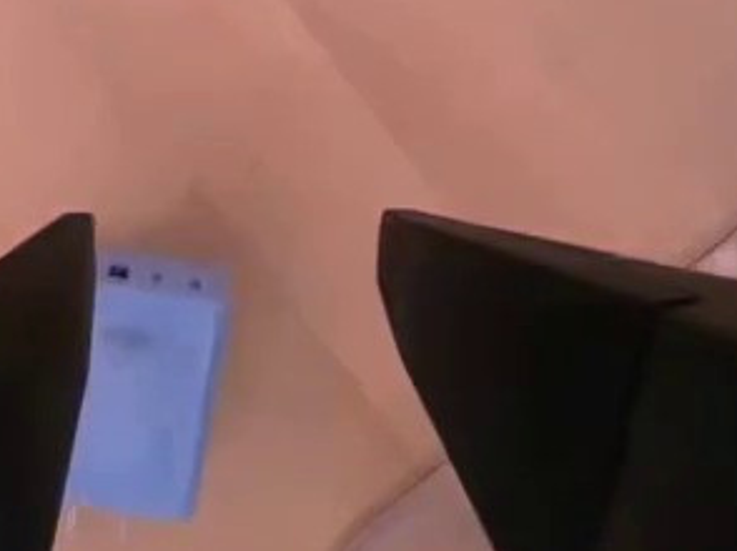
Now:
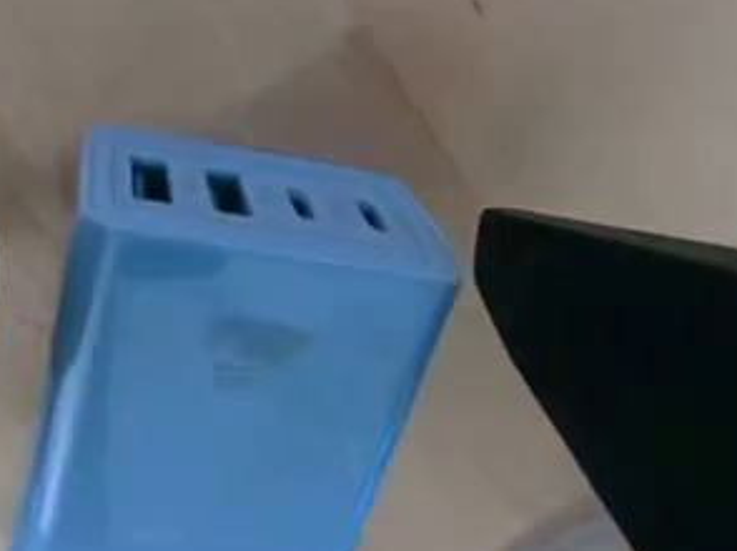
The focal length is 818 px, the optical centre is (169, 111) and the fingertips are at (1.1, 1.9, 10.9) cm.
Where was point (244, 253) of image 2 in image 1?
[123, 297]
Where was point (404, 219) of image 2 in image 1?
[212, 285]
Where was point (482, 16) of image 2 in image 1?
[256, 176]
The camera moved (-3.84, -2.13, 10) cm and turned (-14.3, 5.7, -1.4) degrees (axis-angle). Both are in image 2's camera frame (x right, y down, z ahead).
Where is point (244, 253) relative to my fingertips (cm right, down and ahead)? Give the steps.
Same point in image 1: (123, 297)
Lens distortion: small
With the camera's turn undone = (123, 297) rotated by (14.3, -5.7, 1.4) degrees = (40, 88)
Shift in x = 40 - 244 = -204 px
Pixels from centre = 40 - 169 = -129 px
Depth = (focal length * move right - pixels from centre * move ahead) / shift = (818 * (-3.84) - (-129) * 10) / (-204) = (-3141.12 - (-1290)) / (-204) = -1851.12 / (-204) = 9.1 cm
Right of the camera = (x - centre x) * depth / focal length = (244 - 169) * 9.1 / 818 = 0.8 cm
Down from the camera = (y - centre y) * depth / focal length = (253 - 111) * 9.1 / 818 = 1.6 cm
From the fingertips = (right, down, depth) - fingertips = (0.8, 1.6, 9.1) - (1.1, 1.9, 10.9) = (-0.3, -0.3, -1.8) cm
Would the fingertips close on that exact spot? yes
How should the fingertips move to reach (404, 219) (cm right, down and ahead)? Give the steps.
Same point in image 1: (212, 285)
Lens distortion: small
With the camera's turn undone = (212, 285) rotated by (14.3, -5.7, 1.4) degrees = (128, 78)
Shift in x = 128 - 404 = -276 px
Pixels from centre = 128 - 169 = -41 px
Depth = (focal length * move right - pixels from centre * move ahead) / shift = (818 * (-3.84) - (-41) * 10) / (-276) = (-3141.12 - (-410)) / (-276) = -2731.12 / (-276) = 9.9 cm
Right of the camera = (x - centre x) * depth / focal length = (404 - 169) * 9.9 / 818 = 2.8 cm
Down from the camera = (y - centre y) * depth / focal length = (219 - 111) * 9.9 / 818 = 1.3 cm
From the fingertips = (right, down, depth) - fingertips = (2.8, 1.3, 9.9) - (1.1, 1.9, 10.9) = (1.7, -0.6, -1.0) cm
Would the fingertips close on that exact spot? yes
